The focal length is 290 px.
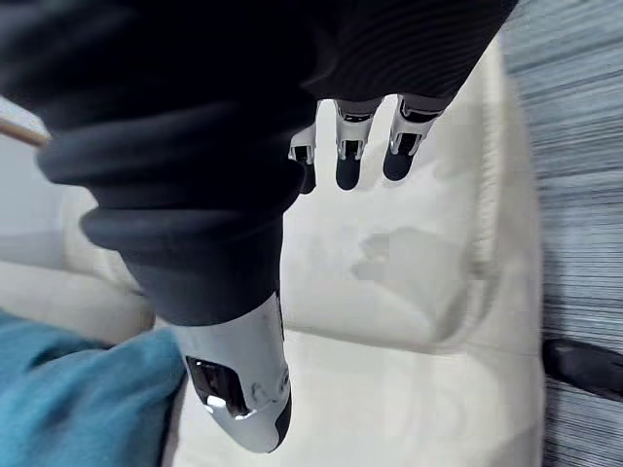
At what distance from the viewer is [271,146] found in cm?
5.2

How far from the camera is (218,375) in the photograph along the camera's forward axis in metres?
0.068

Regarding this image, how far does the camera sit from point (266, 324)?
0.069 m

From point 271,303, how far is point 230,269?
1.6cm

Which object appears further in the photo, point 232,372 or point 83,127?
point 232,372

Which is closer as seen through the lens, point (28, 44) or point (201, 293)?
point (28, 44)

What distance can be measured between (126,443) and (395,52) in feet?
1.384

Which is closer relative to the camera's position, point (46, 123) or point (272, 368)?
point (46, 123)

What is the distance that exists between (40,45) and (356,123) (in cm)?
12.3

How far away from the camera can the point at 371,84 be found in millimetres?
67

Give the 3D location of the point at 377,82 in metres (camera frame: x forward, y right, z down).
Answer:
(0.067, 0.017, -0.037)

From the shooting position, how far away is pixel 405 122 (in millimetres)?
123

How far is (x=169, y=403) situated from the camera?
1.176ft

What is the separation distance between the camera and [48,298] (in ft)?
1.701

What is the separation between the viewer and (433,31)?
2.21 inches

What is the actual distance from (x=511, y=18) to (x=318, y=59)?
2.701 feet

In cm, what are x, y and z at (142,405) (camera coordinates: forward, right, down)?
(34.1, -18.8, 18.7)

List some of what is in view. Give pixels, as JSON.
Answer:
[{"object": "blue cushion", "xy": [68, 408]}]
